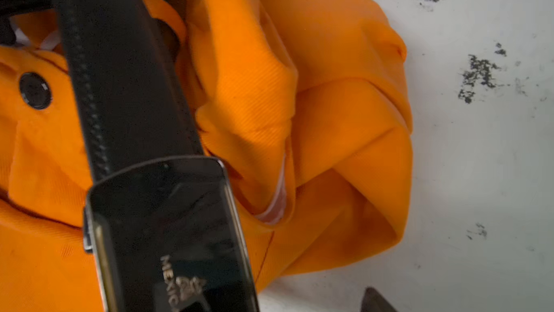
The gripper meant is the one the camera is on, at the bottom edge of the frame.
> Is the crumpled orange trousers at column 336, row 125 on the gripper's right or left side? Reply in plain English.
In this image, the crumpled orange trousers at column 336, row 125 sit on the gripper's right.
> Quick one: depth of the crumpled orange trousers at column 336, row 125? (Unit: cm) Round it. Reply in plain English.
The crumpled orange trousers at column 336, row 125 sit 15cm from the camera.
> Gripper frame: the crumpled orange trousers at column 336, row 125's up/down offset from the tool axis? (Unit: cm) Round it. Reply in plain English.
The gripper's vertical error to the crumpled orange trousers at column 336, row 125, expressed in its own frame, is 3cm up.
